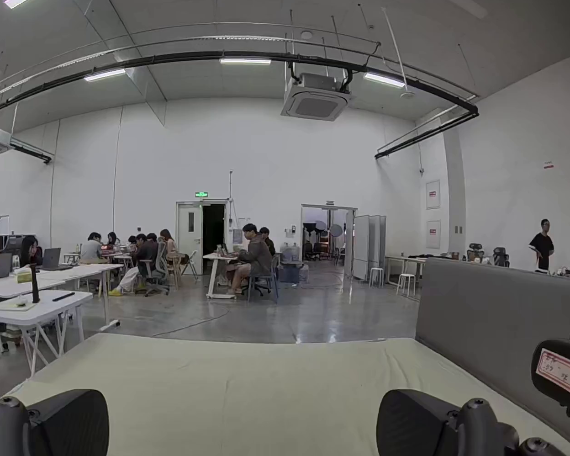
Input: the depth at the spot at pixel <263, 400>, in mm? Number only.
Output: 781
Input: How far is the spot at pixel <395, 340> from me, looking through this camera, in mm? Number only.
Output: 1427
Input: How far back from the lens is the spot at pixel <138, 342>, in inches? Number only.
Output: 45.6
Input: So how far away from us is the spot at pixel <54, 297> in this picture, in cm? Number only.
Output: 101.6
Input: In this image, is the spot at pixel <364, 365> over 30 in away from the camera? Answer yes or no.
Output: Yes.
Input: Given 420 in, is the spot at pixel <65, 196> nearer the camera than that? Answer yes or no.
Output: Yes.
